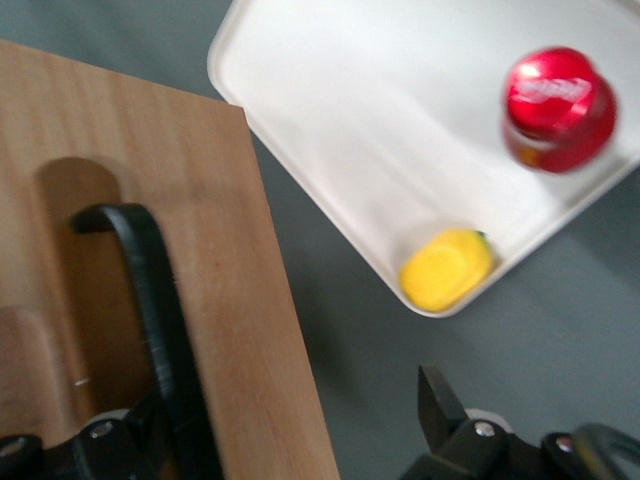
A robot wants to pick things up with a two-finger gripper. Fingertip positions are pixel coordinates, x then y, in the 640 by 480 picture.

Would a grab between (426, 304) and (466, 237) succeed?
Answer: No

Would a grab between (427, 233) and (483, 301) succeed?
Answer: Yes

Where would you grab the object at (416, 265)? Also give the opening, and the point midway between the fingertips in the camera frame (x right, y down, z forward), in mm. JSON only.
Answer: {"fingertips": [[413, 240], [478, 309]], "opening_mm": 78, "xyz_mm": [103, 28, 329]}

